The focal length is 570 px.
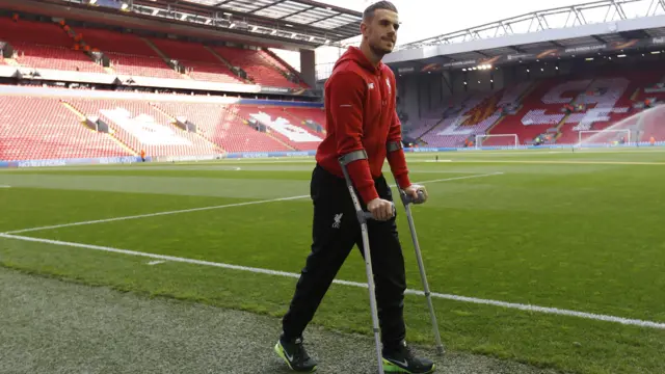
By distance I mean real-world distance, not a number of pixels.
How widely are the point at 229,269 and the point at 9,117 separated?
133ft

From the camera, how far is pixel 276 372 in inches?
131

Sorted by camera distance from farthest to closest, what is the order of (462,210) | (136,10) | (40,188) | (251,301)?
(136,10) > (40,188) > (462,210) > (251,301)

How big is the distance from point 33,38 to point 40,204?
4324cm

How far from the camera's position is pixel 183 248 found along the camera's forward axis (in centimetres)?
707

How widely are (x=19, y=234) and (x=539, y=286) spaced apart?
24.4ft

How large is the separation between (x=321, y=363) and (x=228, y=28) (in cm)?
5700

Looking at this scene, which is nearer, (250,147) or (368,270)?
(368,270)

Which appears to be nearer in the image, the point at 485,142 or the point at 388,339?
the point at 388,339

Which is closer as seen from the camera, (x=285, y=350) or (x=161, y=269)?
(x=285, y=350)

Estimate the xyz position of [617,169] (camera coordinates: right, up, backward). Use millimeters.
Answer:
(9006, 541, -17984)

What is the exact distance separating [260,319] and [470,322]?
1.51 metres

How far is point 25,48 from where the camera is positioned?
155 ft

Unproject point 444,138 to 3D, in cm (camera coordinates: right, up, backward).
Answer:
(1248, 540, -6366)

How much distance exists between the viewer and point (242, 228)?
340 inches

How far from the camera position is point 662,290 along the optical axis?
4.50m

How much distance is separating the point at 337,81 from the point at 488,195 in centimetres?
962

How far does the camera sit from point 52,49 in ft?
161

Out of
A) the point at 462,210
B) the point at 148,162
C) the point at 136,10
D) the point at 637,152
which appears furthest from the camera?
the point at 136,10

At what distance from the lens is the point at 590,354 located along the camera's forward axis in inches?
128

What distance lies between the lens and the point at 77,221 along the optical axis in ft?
31.9

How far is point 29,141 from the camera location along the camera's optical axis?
3800cm

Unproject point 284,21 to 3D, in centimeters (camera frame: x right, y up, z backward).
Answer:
(-502, 1723, -5922)
